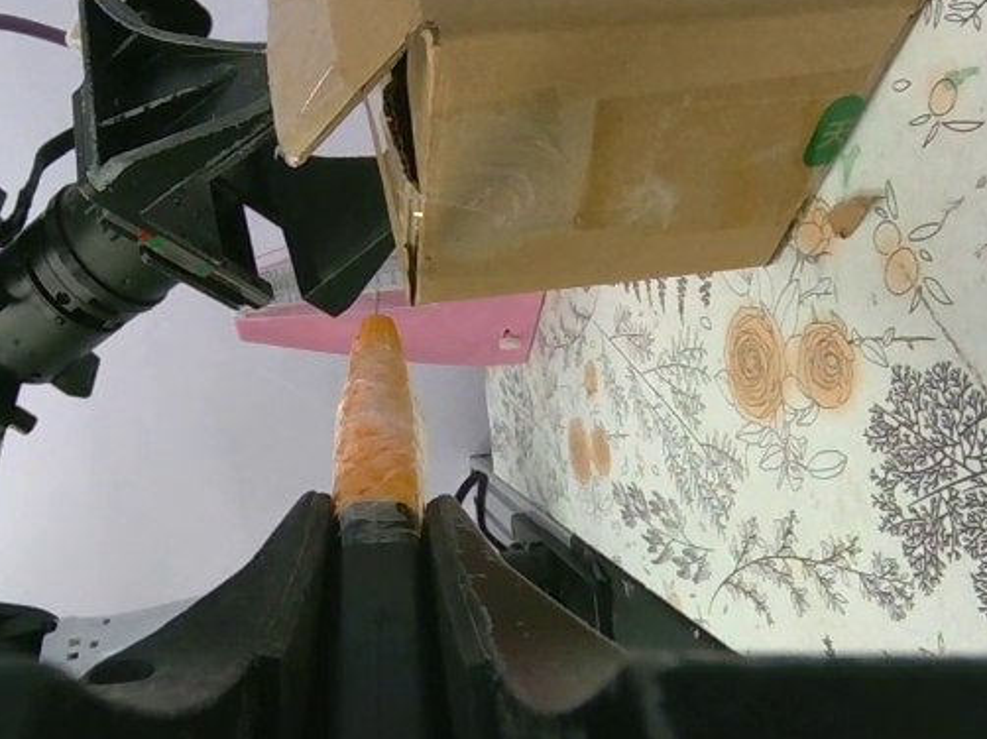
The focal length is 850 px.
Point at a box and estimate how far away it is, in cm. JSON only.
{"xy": [612, 73], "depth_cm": 19.5}
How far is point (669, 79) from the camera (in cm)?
19.9
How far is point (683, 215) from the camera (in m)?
0.239
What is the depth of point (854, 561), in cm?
24.8
